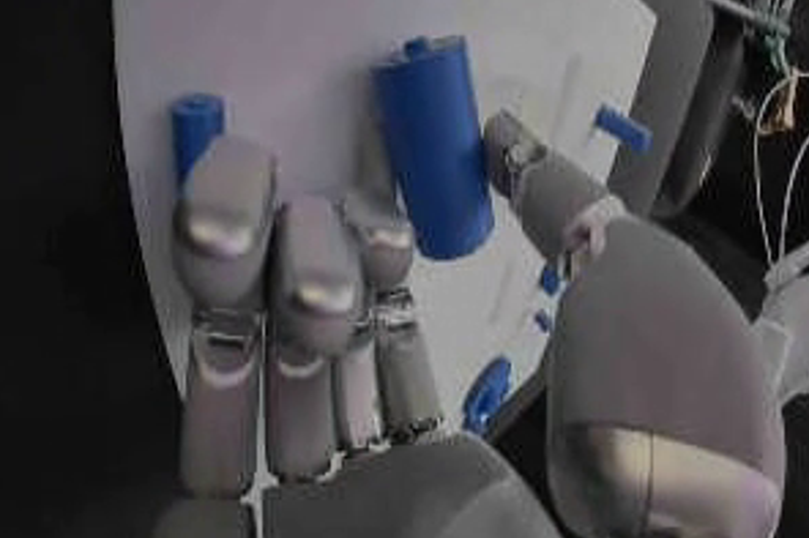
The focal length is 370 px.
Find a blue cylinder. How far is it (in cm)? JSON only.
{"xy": [433, 143], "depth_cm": 11.9}
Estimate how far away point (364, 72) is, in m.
0.120
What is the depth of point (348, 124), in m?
0.123
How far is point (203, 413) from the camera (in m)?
0.068
